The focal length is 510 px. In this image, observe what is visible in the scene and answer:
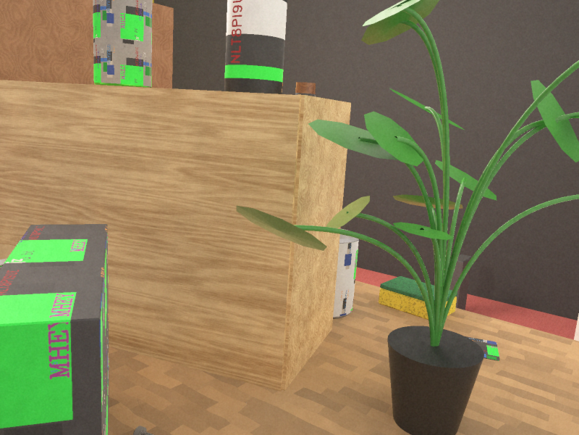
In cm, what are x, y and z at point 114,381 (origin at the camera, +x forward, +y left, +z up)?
(49.3, 16.9, -15.9)

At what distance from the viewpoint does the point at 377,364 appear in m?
0.562

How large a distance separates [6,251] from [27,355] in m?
0.324

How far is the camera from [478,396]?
50.9cm

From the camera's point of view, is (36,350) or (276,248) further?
(276,248)

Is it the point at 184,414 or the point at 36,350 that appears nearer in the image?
the point at 36,350

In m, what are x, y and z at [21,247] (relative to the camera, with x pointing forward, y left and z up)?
(0.351, 0.185, -0.021)

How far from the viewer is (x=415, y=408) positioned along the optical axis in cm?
42.9

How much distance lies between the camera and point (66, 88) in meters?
0.527

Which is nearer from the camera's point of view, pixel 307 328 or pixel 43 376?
pixel 43 376

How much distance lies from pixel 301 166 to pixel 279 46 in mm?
134

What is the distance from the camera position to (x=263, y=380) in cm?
50.0

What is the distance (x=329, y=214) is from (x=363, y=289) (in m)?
0.274

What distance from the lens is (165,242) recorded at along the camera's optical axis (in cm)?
51.4

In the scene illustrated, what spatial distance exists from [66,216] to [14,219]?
0.077m

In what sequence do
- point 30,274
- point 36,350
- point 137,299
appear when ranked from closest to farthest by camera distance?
1. point 36,350
2. point 30,274
3. point 137,299

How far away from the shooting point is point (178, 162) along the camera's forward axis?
493 millimetres

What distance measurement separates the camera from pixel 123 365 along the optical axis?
1.719ft

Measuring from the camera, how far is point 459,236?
41.9 centimetres

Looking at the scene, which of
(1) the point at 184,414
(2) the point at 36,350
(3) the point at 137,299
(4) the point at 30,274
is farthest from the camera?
(3) the point at 137,299

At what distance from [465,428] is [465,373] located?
7.5 centimetres

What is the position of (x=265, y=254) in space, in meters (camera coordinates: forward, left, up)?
(0.476, 0.022, -0.034)
